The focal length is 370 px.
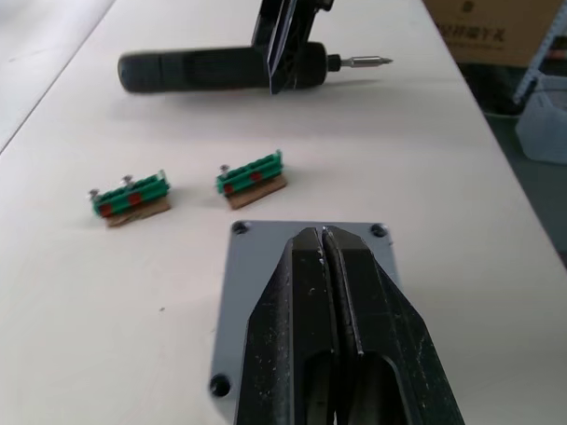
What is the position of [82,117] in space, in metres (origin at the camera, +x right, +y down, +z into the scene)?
(-0.171, -0.081, 0.311)

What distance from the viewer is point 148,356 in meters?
0.18

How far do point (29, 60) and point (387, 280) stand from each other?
44.4 cm

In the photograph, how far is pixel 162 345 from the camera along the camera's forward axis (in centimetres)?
18.8

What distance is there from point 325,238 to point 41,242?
220mm

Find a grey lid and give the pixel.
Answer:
[262,262]

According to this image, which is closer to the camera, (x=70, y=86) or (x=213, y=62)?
(x=213, y=62)

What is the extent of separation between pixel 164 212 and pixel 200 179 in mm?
36

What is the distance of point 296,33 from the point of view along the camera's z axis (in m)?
0.26

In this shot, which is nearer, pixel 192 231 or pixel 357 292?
pixel 357 292

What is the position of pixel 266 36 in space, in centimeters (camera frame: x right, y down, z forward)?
(-1.4, -13.9, 28.9)

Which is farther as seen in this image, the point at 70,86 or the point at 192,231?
the point at 70,86

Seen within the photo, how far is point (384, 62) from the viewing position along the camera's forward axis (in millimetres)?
352

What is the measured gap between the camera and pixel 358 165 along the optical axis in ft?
0.88

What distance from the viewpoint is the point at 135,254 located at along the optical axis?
0.23 m

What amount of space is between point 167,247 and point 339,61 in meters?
0.21

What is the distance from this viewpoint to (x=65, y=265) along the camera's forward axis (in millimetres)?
221

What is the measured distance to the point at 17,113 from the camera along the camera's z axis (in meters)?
0.32
